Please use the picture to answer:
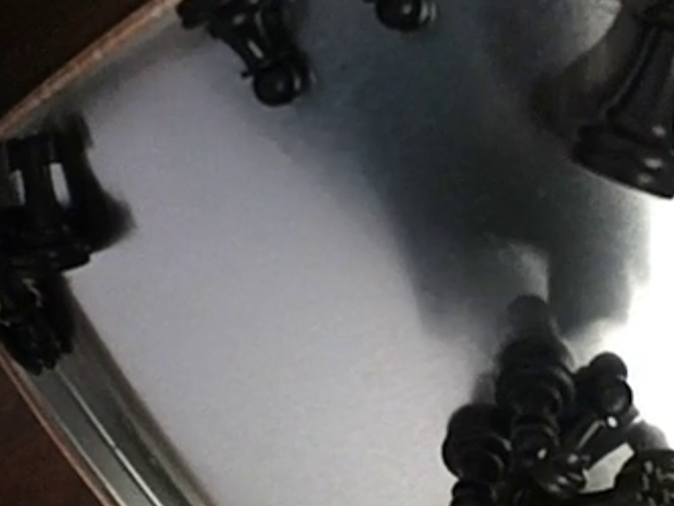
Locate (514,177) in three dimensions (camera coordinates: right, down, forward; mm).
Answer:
(30, -13, 112)

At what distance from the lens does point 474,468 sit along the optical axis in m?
0.123

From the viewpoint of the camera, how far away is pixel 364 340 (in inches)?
5.23

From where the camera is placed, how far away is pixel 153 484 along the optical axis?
6.58 inches

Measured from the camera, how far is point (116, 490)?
0.522ft

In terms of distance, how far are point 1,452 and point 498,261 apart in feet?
0.517

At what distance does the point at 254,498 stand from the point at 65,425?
0.049m

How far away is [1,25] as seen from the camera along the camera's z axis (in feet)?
0.432

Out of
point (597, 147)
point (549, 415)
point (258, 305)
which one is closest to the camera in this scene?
point (597, 147)

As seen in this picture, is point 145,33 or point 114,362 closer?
point 145,33

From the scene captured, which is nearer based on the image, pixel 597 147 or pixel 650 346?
pixel 597 147

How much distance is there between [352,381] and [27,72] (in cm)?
9.4

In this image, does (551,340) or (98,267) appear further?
(98,267)

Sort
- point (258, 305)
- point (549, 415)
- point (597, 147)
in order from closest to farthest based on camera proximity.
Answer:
point (597, 147) < point (549, 415) < point (258, 305)

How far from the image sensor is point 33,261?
0.127 m

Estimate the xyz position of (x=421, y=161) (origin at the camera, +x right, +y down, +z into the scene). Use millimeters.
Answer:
(14, -16, 116)

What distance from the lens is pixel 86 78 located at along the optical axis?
129mm

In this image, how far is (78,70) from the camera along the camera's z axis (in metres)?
0.112

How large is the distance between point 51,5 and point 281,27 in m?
0.053

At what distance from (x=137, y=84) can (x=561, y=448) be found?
105mm

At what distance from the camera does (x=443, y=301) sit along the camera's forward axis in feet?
0.410

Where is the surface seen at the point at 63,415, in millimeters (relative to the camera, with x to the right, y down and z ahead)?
(-67, 39, 155)

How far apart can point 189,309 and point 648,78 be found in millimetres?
100
